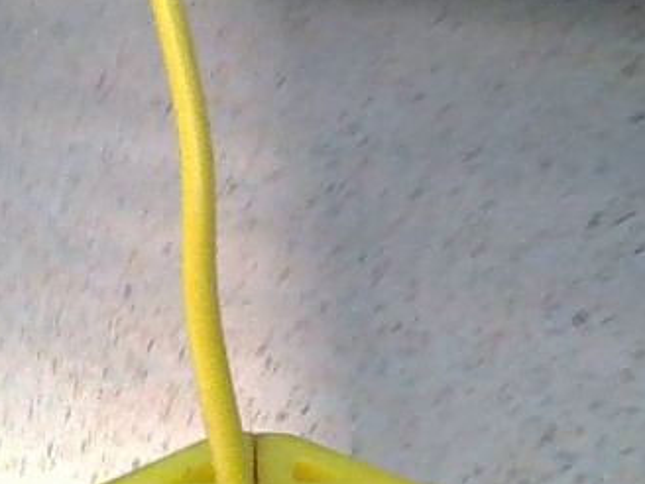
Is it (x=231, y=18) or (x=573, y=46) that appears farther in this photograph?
(x=231, y=18)

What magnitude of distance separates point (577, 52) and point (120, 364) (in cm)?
22.1

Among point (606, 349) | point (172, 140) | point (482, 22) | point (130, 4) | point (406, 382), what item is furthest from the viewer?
point (130, 4)

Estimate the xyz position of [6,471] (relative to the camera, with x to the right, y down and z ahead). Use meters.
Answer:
(-0.145, 0.105, 0.347)

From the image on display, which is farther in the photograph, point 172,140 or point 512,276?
point 172,140

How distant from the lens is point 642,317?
243 millimetres

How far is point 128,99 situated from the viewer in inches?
14.71

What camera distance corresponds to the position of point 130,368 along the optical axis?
0.329 meters

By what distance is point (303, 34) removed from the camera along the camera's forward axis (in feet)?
1.089

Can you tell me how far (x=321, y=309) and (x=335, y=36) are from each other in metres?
0.116

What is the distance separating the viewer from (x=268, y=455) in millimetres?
84

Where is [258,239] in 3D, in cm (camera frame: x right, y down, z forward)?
(-2.7, -0.1, 31.5)

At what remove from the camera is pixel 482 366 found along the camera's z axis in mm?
261

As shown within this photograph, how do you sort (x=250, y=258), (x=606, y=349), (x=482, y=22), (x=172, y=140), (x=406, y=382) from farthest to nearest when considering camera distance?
(x=172, y=140) → (x=250, y=258) → (x=482, y=22) → (x=406, y=382) → (x=606, y=349)

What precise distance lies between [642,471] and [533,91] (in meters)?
0.127

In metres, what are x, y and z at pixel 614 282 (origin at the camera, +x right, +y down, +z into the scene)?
(0.089, 0.012, 0.249)

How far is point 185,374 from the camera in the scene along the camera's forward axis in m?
0.315

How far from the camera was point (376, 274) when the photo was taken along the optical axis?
11.29 inches

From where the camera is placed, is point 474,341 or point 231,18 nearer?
point 474,341

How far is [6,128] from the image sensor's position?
41.5cm

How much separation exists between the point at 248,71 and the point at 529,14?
0.123 meters

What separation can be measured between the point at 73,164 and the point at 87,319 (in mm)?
84

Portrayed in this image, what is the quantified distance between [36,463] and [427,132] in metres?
0.223
